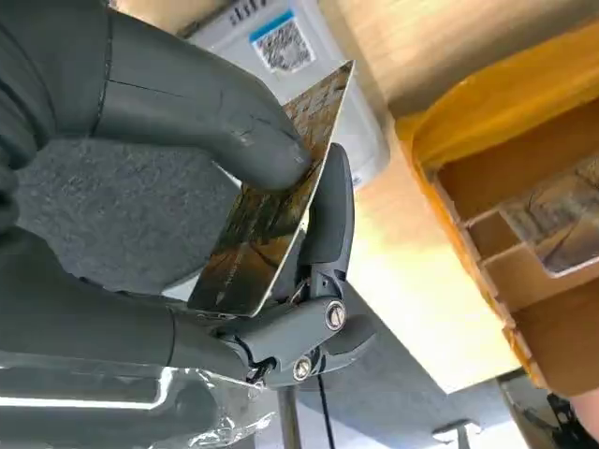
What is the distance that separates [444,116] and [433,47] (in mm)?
42

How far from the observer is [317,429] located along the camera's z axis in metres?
2.666

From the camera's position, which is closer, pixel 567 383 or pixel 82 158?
pixel 567 383

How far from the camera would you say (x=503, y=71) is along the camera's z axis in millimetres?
209

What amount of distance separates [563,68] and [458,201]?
0.077 m

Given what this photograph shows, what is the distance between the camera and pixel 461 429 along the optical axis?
2.994 metres

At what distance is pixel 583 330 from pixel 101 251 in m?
1.312

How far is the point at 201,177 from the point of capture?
1144 mm

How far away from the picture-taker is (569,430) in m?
1.559

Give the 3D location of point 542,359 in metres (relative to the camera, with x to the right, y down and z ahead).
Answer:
(0.155, 0.086, 0.258)

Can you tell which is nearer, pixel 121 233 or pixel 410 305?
pixel 410 305

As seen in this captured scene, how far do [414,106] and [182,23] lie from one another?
140 millimetres

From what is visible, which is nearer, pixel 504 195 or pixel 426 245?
pixel 504 195

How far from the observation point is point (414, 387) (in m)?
2.453

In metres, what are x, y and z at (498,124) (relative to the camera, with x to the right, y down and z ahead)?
(0.096, -0.048, 0.196)

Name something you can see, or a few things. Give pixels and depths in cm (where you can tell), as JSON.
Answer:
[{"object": "sensor", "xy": [288, 42], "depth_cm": 18.5}, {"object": "card", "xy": [266, 220]}]

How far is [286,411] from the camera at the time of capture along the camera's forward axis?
4.743ft

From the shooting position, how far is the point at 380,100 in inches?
9.60
